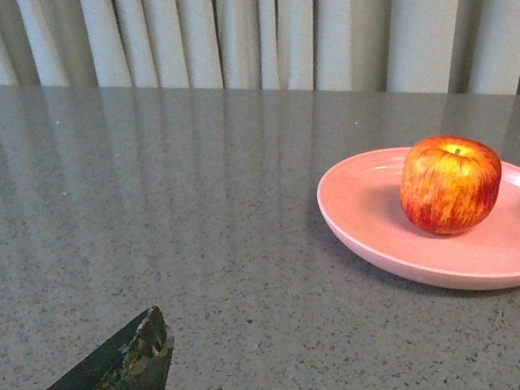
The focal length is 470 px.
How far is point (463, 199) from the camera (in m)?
0.311
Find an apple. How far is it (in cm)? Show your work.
Pixel: (452, 174)
Opposite edges: (401, 177), (497, 193)
Apparent span = √((497 − 401)² + (193 − 177)²) = 97 px
Real span ≈ 6.7 cm
Depth = focal length × real span ÷ apparent span = 470 × 6.7 ÷ 97 = 32.5 cm
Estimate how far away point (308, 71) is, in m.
0.704
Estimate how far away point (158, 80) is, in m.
0.716
